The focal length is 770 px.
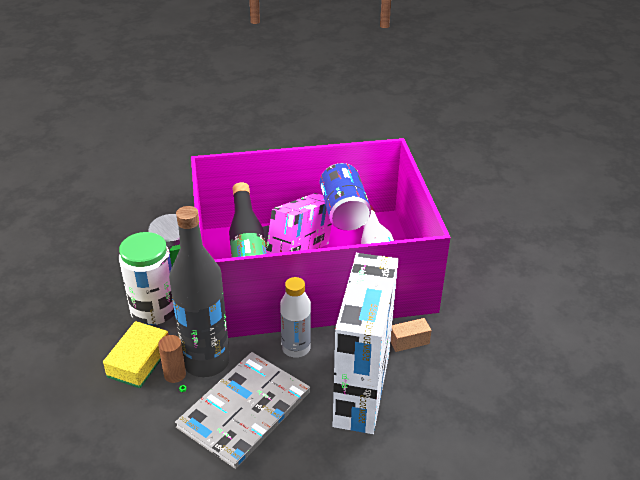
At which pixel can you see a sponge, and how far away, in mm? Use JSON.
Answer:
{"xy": [135, 355], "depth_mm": 1204}

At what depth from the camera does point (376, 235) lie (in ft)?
4.590

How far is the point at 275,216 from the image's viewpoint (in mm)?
1303

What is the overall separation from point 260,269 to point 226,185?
0.298 meters

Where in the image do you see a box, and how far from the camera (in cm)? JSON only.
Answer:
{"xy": [299, 225], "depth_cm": 131.4}

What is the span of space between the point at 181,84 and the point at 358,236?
746 millimetres

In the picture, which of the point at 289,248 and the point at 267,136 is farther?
the point at 267,136

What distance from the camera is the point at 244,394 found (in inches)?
46.36

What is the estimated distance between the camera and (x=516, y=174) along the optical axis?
1.661 m

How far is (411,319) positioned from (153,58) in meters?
1.149

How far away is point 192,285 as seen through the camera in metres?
1.099

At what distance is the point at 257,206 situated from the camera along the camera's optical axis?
1.490 meters

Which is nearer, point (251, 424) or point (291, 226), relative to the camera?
point (251, 424)

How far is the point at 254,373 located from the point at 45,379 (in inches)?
13.00

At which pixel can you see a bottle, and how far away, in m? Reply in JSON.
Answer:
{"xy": [295, 319], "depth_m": 1.197}

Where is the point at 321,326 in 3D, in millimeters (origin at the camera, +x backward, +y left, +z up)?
(-1306, -3, -147)

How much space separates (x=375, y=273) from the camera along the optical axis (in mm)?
1097

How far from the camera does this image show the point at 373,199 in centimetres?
152.6

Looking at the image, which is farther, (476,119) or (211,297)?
(476,119)

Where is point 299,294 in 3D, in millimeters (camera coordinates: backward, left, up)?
(-1177, 31, -84)

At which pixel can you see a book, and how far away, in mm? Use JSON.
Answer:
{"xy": [242, 409], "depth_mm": 1156}
